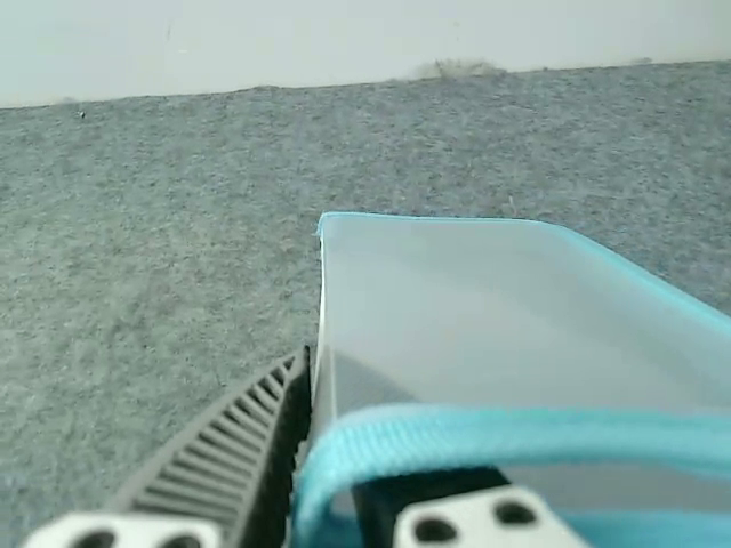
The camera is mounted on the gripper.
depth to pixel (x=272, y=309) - 26.1cm
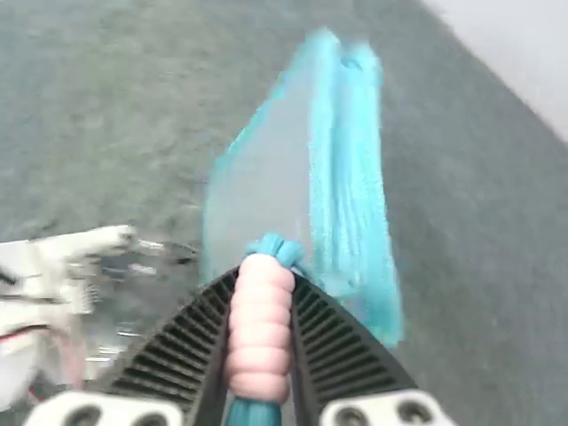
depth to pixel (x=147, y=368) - 8.5cm
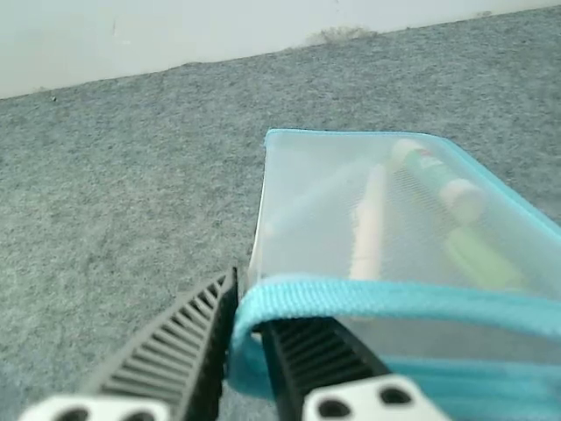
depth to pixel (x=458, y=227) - 21.3cm
